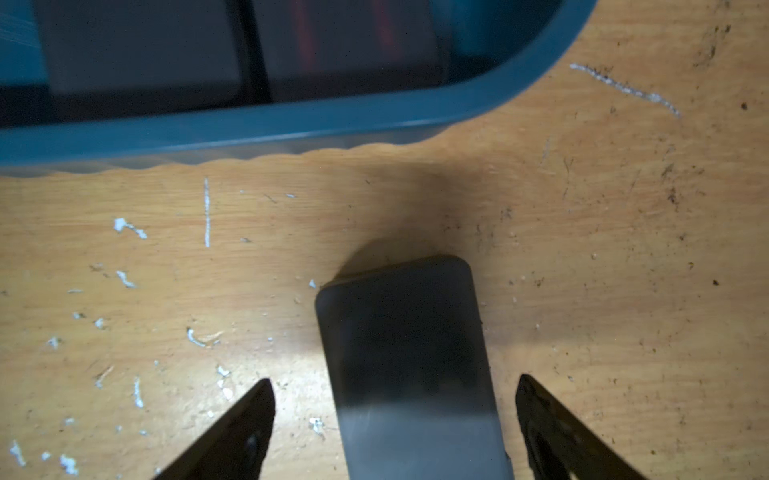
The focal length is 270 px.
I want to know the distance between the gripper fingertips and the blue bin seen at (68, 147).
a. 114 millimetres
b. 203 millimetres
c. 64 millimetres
a
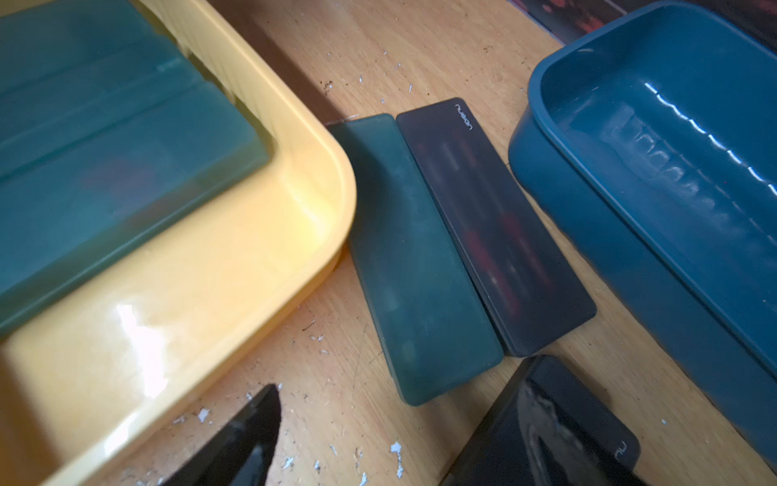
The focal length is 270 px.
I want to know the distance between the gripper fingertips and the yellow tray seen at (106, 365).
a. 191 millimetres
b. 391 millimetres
a
